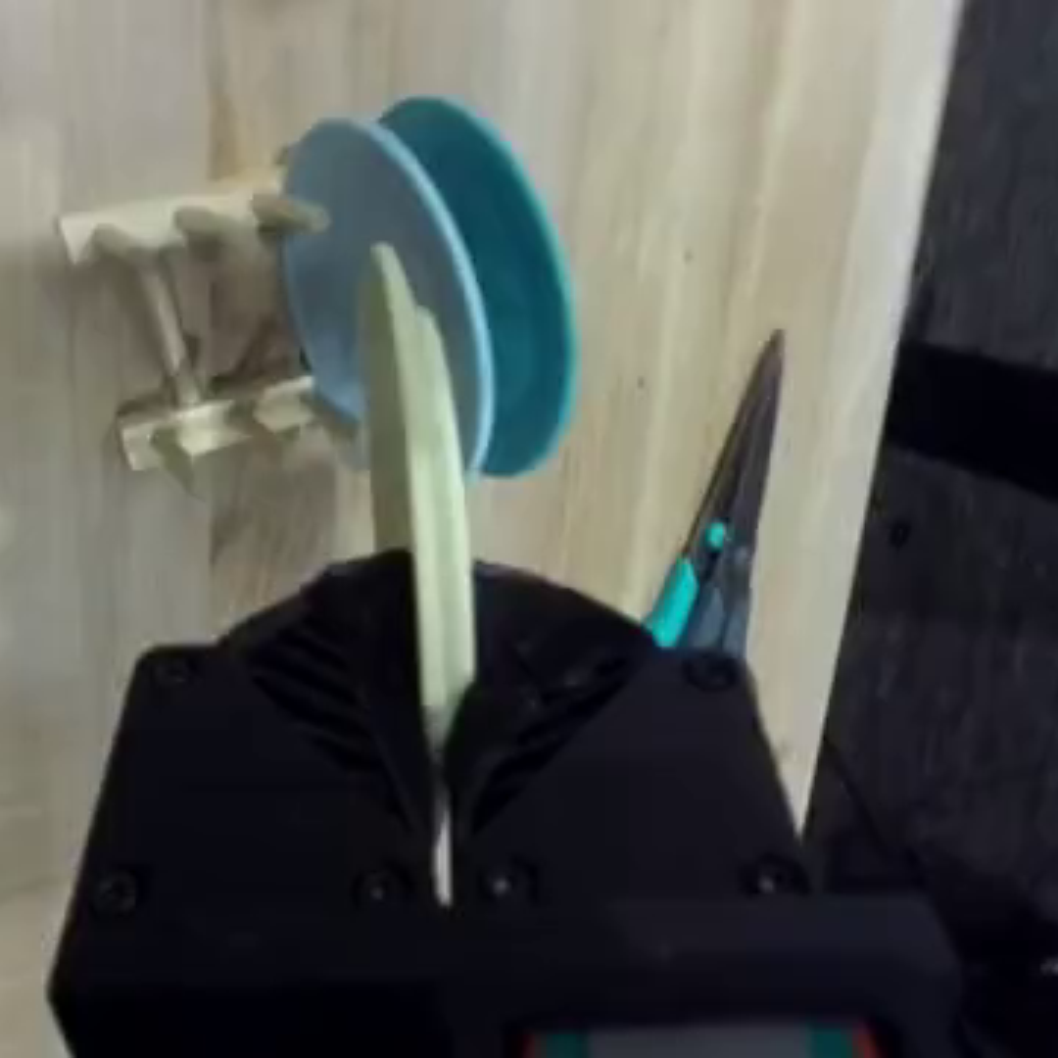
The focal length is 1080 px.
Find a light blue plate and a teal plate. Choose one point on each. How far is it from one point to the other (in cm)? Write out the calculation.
Light blue plate: pixel (354, 171), depth: about 29.1 cm
Teal plate: pixel (480, 177), depth: about 28.0 cm
Difference in the image plane: about 3.4 cm
Depth difference = 29.1 - 28.0 = 1.1 cm
Distance = sqrt(difference in the image plane^2 + depth difference^2) = sqrt(3.4^2 + 1.1^2) = 3.6 cm
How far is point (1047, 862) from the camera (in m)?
2.41
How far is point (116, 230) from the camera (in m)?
0.32
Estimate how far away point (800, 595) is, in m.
0.52
